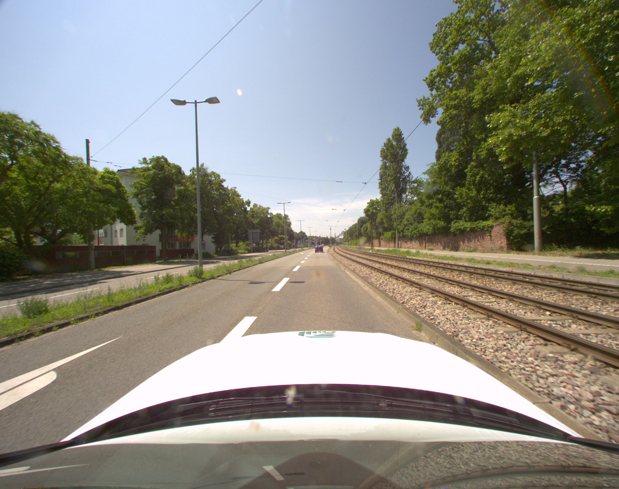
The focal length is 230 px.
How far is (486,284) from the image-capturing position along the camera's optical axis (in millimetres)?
7360

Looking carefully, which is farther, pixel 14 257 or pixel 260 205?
pixel 260 205

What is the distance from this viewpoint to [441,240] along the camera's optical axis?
2727 cm

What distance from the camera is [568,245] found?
16.0 meters

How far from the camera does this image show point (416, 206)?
127 ft

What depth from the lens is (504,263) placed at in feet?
36.2

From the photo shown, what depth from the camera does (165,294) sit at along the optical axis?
7.68m

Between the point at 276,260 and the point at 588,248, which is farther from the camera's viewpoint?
the point at 276,260

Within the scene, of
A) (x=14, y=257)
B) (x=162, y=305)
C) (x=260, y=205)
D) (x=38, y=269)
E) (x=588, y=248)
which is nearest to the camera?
(x=162, y=305)

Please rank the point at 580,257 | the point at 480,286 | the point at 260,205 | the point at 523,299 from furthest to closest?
the point at 260,205
the point at 580,257
the point at 480,286
the point at 523,299

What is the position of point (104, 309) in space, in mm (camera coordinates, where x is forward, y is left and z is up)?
(5511, 4987, -1567)

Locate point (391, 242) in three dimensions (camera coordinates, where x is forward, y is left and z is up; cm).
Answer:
(4943, -1651, 13)

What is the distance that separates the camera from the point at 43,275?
15.6m

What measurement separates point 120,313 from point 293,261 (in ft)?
60.0

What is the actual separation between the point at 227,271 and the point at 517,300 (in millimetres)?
12646

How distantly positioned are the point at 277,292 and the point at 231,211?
105ft

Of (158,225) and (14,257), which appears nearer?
(14,257)

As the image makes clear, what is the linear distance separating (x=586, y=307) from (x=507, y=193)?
21.6 meters

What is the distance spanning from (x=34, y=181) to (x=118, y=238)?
31.7 m

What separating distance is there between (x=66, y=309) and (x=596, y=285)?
1357 centimetres

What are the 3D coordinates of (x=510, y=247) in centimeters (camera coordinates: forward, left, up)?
(1701, -1443, -30)

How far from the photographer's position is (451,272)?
398 inches

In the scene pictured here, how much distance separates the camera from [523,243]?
1658 cm
